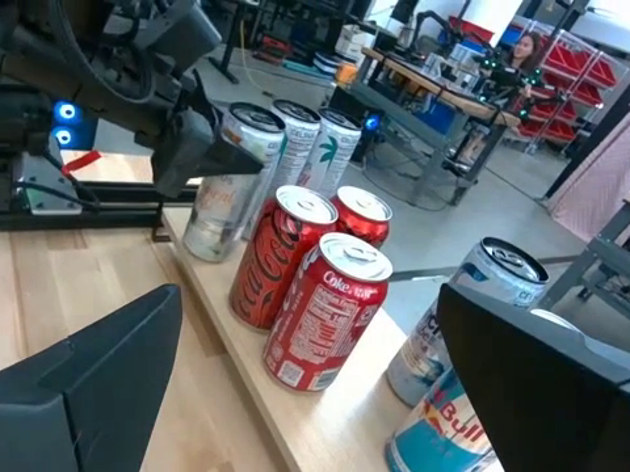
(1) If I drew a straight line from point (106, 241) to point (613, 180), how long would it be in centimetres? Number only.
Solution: 451.9
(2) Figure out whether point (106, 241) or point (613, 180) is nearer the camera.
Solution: point (106, 241)
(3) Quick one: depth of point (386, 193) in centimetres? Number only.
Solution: 331.1
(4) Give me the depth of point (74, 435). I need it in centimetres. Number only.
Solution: 5.8
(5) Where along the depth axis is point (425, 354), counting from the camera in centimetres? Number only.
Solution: 36.4
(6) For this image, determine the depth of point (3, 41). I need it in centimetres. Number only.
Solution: 25.3
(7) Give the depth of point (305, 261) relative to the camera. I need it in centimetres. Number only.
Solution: 31.0
